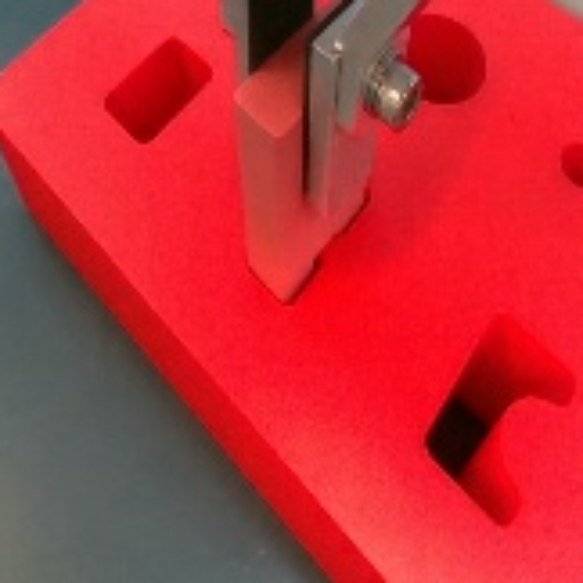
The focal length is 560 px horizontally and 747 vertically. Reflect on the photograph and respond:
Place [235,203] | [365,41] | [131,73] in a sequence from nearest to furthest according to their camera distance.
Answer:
[365,41]
[235,203]
[131,73]

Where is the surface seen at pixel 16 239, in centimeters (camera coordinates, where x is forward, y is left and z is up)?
(22.7, 11.4, 1.6)

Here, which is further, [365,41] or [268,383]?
[268,383]

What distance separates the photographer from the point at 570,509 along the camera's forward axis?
0.475 ft

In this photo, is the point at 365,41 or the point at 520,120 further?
the point at 520,120

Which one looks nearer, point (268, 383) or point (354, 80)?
point (354, 80)

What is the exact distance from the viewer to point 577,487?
0.147 metres

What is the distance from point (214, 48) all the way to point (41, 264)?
96 millimetres

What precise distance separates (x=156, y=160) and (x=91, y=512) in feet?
0.299

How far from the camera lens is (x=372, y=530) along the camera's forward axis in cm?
14.2

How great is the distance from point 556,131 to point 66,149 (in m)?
0.165

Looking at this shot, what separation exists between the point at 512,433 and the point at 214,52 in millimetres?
137

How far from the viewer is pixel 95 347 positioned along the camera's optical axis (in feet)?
0.690

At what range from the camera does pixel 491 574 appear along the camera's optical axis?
13.9cm

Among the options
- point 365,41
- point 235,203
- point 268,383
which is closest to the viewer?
point 365,41

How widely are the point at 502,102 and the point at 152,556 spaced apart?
0.165 m

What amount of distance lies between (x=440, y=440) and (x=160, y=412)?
0.100 m

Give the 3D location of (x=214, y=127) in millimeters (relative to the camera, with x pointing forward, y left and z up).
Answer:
(187, 26, 41)

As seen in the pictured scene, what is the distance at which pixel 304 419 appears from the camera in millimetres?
152

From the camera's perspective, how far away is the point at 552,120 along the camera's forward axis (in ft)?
0.636

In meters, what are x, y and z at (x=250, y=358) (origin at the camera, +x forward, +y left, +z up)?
(0.158, 0.012, -0.014)

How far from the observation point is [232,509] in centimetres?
19.0

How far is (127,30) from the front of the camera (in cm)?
20.4
